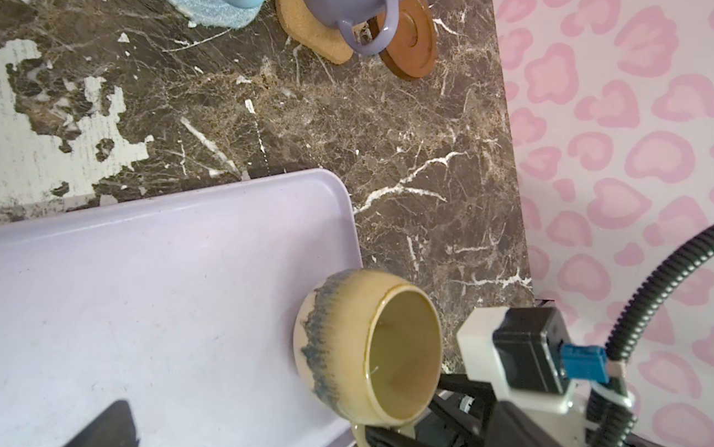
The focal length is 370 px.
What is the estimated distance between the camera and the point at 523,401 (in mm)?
204

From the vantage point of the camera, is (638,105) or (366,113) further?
(638,105)

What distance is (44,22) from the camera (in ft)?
0.623

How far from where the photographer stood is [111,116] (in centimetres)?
21.3

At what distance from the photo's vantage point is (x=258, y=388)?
0.274 m

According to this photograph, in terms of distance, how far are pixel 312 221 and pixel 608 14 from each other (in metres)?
0.563

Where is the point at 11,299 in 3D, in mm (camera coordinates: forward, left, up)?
(173, 181, -37)

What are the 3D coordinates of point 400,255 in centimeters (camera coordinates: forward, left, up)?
(40.8, -4.3, -3.1)

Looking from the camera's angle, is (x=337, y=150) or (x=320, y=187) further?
(x=337, y=150)

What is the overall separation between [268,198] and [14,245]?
161 millimetres

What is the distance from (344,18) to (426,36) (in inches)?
6.74

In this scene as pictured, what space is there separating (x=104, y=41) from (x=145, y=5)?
0.039 meters

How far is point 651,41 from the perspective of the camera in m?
0.566

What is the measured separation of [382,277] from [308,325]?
0.060 meters

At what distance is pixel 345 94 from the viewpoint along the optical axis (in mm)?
364

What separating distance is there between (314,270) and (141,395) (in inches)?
5.97

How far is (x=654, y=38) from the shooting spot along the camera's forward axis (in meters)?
0.563

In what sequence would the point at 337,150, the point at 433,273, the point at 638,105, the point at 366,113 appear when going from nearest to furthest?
the point at 337,150 → the point at 366,113 → the point at 433,273 → the point at 638,105

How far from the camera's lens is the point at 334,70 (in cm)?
35.5

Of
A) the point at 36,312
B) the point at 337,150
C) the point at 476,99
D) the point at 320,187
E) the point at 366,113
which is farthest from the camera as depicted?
the point at 476,99

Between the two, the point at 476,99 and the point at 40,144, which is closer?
the point at 40,144

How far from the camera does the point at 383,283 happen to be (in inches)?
9.96

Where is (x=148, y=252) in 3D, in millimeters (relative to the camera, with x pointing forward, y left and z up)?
(222, 134, -17)
